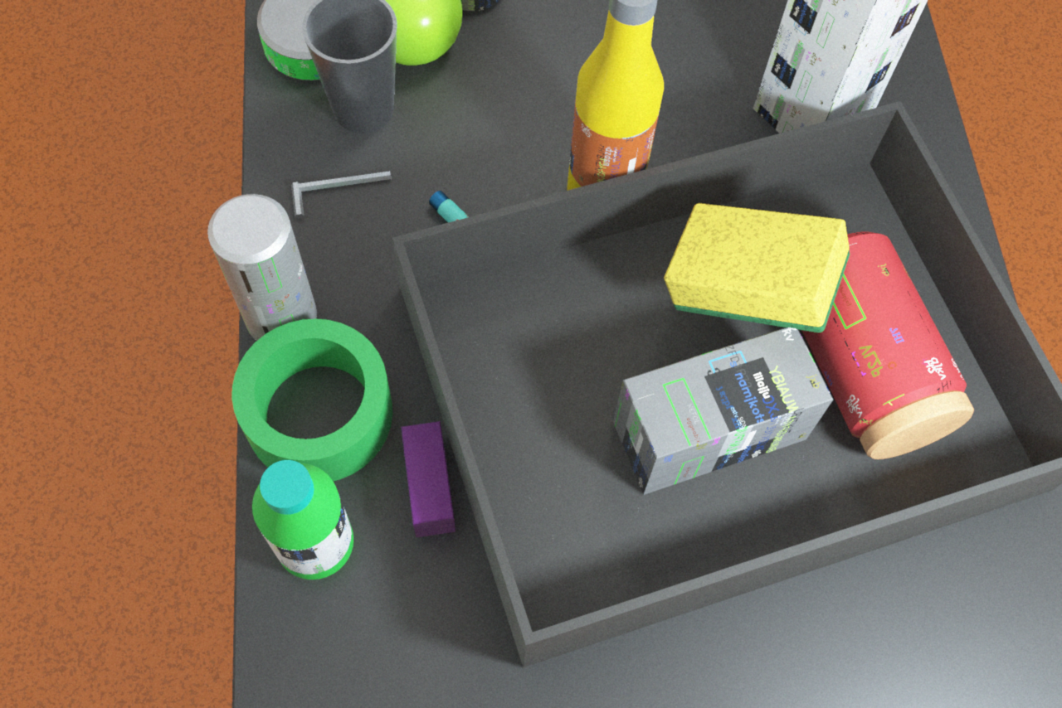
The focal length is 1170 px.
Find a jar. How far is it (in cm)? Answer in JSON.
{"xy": [888, 356], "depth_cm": 78.5}
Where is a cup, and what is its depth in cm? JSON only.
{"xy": [354, 38], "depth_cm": 92.4}
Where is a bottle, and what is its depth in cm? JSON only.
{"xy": [616, 99], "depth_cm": 78.6}
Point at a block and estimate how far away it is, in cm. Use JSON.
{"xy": [427, 479], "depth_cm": 79.3}
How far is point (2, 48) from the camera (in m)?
2.06
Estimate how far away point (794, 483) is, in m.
0.83
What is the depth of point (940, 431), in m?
0.81
